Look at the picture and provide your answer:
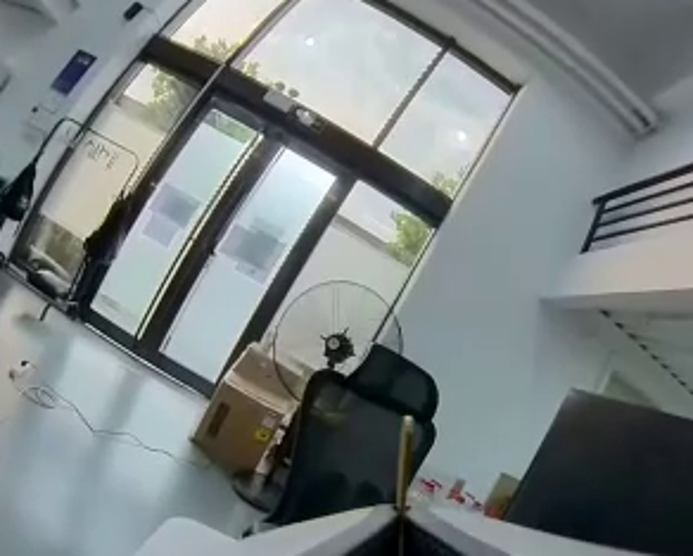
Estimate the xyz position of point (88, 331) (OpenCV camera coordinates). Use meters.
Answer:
(-2.349, 0.418, 2.912)

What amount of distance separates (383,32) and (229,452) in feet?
14.07

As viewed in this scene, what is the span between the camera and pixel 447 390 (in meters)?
2.91

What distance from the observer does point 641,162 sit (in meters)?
3.02

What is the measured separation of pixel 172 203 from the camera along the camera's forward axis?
3194 mm

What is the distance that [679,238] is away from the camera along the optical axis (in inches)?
72.49

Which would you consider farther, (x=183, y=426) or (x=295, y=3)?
(x=295, y=3)

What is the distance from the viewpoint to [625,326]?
2.94 meters

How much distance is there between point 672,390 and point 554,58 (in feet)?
13.44

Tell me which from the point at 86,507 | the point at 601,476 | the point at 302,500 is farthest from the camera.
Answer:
the point at 86,507

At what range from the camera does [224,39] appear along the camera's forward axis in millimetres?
3410

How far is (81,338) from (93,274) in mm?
643

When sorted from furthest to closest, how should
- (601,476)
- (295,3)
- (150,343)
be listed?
(295,3)
(150,343)
(601,476)

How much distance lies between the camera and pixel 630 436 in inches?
12.52

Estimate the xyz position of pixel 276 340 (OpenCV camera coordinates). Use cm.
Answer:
(-55.8, 48.8, 277.9)

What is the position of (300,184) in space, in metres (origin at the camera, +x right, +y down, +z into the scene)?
(-0.434, -0.873, 3.324)

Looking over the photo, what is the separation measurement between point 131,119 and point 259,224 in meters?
1.72

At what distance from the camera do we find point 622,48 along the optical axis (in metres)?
3.10

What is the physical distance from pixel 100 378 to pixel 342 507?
2174 millimetres

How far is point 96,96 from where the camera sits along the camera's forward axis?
3056 mm

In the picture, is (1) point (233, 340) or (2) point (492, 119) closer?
(1) point (233, 340)

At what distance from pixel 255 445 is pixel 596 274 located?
2967 millimetres
